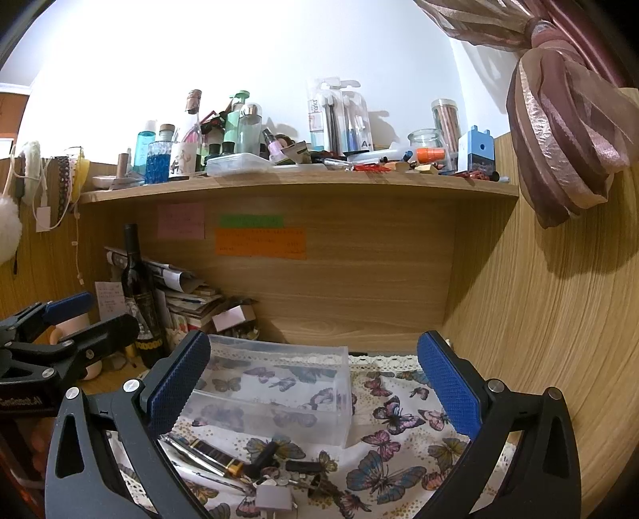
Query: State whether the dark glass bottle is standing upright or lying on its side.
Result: The dark glass bottle is standing upright.
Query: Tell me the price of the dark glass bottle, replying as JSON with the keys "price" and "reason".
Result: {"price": null, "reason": "The photo doesn't show what the bottle cost, so I can't tell."}
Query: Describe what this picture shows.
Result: Black robot grippers with blue pads reach toward a wooden desk with a clear plastic container on a butterfly-patterned cloth, below a shelf crowded with bottles and other small items.
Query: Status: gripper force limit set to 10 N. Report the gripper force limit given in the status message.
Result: The gripper force limit is set to 10 N.
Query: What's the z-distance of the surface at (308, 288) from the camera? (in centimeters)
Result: 52.9
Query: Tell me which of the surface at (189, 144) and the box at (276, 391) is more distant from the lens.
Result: box at (276, 391)
